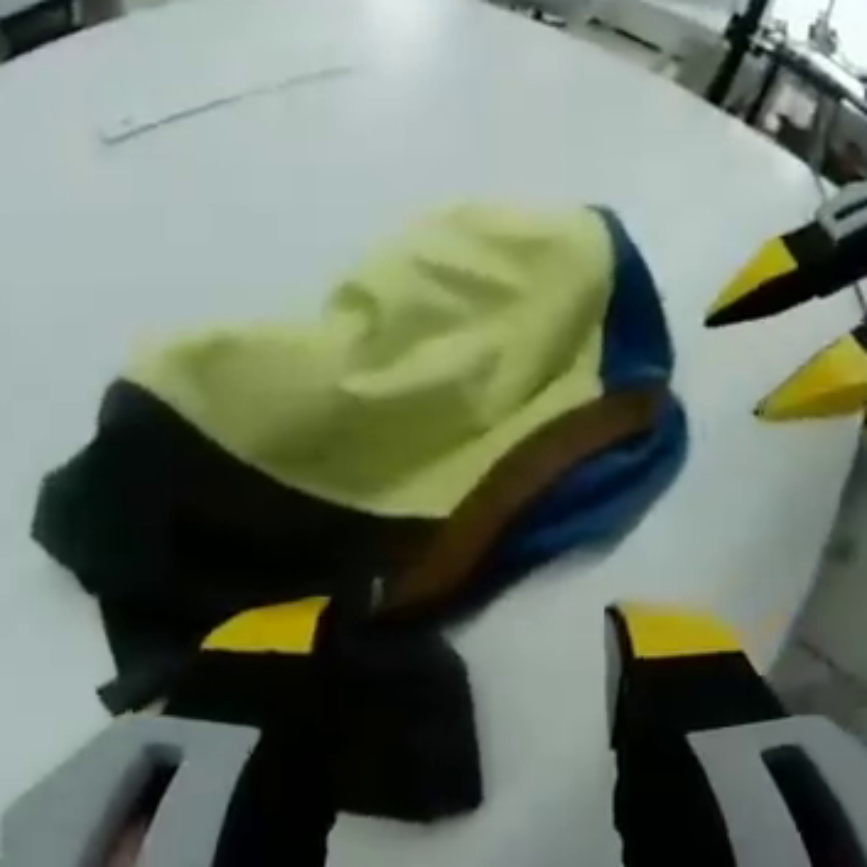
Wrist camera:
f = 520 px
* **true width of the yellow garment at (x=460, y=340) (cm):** 9
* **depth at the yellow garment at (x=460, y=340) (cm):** 20
